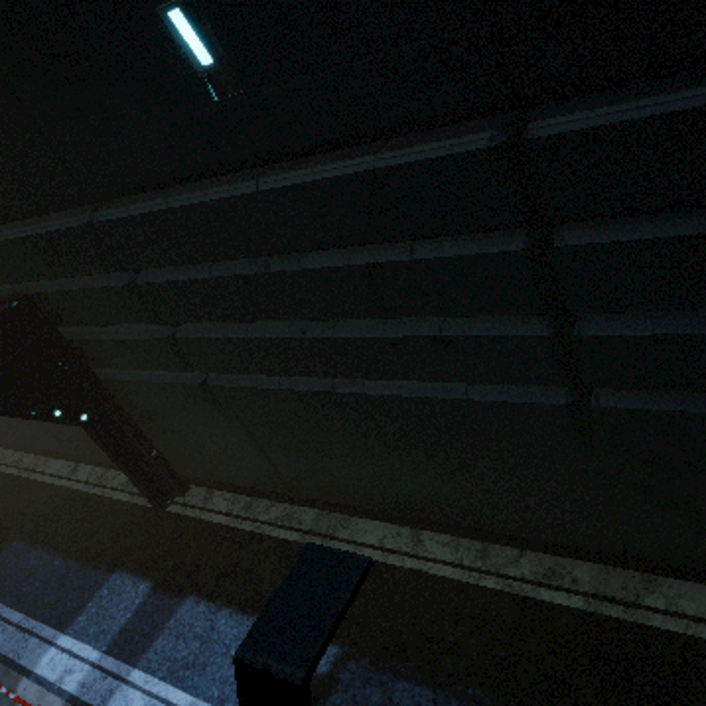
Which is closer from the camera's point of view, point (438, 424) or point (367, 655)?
point (438, 424)

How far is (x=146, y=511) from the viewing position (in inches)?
525

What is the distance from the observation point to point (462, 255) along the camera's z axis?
5909mm

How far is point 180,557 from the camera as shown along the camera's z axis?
11745 mm

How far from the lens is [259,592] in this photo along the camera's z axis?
33.6 ft

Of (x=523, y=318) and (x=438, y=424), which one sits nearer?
(x=523, y=318)

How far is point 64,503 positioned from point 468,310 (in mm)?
12254

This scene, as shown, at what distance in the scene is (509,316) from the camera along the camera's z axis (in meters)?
6.34

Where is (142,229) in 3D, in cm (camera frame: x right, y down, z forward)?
(-256, -149, 818)

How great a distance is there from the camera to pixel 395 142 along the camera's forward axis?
230 inches

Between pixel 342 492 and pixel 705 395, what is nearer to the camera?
pixel 705 395

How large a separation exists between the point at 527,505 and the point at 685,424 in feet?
9.72

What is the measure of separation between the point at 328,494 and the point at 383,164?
6733mm

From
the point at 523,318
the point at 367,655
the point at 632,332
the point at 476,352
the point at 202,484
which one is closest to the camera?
the point at 632,332

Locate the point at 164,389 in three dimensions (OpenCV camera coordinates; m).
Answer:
(-3.13, 0.66, 10.89)

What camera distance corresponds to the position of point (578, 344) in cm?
587

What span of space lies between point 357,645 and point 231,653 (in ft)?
6.96

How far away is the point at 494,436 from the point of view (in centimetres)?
738

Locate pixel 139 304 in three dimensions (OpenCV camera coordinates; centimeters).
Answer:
(-304, -65, 945)

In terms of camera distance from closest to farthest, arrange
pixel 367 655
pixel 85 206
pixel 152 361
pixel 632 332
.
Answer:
pixel 632 332 → pixel 367 655 → pixel 85 206 → pixel 152 361

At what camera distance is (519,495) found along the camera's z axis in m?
8.25

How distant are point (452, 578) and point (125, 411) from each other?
6958 mm

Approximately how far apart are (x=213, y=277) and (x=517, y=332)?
392 centimetres
